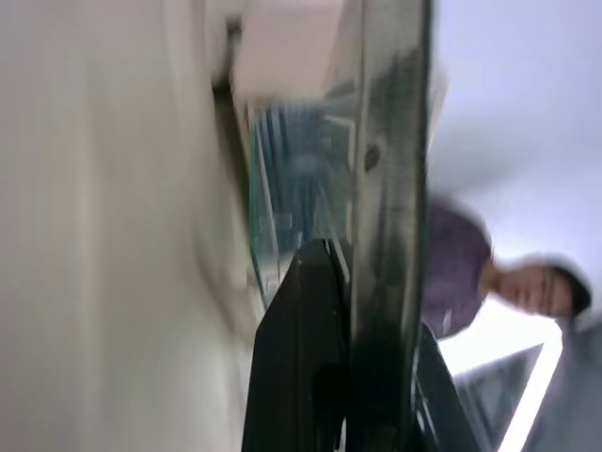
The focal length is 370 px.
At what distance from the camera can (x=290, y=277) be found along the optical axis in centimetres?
7.4

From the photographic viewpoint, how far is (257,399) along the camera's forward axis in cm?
5.9

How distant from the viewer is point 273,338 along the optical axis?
0.064m

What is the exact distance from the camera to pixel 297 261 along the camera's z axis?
0.077m

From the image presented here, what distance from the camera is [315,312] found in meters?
0.065

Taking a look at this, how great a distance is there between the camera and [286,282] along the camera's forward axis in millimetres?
73
